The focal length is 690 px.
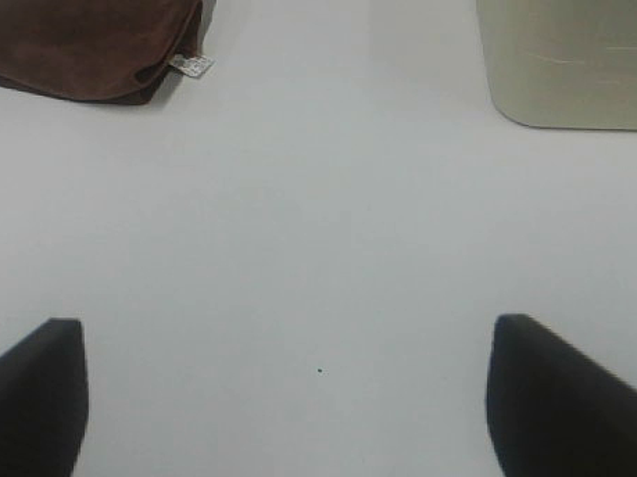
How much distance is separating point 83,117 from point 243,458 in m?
0.279

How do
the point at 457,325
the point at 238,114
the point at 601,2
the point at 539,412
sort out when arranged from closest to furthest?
the point at 539,412
the point at 601,2
the point at 457,325
the point at 238,114

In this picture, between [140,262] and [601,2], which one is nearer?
[601,2]

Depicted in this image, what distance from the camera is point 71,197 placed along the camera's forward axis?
1.513 feet

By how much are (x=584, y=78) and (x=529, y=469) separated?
1.117 feet

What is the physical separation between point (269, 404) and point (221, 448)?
0.034 meters

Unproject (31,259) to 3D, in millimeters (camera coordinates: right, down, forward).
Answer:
(-181, 14, 433)

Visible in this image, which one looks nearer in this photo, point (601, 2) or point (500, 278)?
point (601, 2)

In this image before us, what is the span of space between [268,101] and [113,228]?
151mm

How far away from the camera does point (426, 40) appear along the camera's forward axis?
1.807 feet

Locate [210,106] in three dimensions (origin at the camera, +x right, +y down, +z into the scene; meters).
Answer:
(-0.081, -0.099, 0.510)

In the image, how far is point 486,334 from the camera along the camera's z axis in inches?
16.00

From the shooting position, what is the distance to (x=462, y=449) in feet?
1.213

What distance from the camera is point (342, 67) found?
1.753 feet

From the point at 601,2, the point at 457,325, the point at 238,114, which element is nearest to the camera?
the point at 601,2

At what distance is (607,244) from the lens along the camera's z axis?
0.441 metres

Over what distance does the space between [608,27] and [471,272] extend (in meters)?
0.158

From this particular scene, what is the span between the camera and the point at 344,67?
1.753 ft

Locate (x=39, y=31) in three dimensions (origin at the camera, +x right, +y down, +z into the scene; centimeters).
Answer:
(-21.5, -16.0, 52.0)

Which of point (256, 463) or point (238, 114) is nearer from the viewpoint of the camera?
point (256, 463)

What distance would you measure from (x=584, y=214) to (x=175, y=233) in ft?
0.858

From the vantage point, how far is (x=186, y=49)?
53.3 centimetres

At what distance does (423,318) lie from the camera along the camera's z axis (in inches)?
16.25
